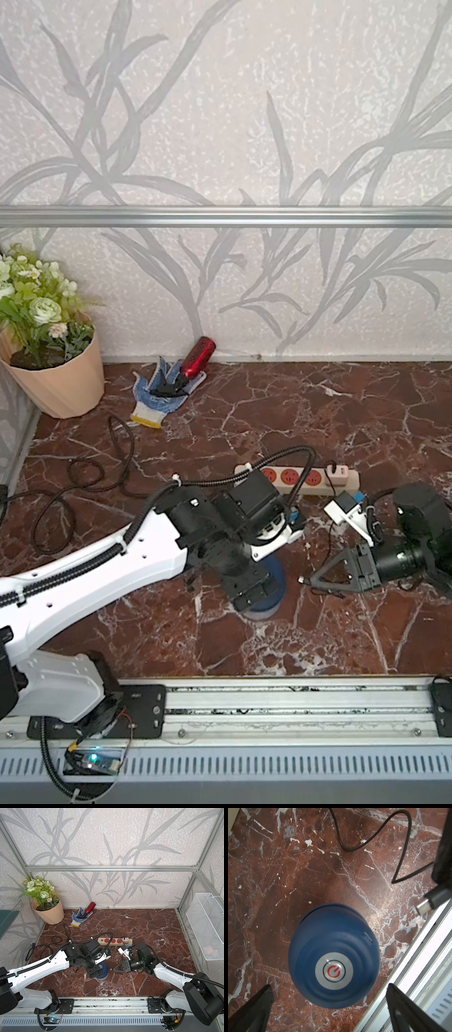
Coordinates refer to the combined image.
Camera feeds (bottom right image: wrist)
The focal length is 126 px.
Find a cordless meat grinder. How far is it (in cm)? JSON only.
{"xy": [333, 955], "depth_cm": 9.5}
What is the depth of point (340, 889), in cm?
19.8
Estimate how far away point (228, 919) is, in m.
0.210
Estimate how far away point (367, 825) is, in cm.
18.3
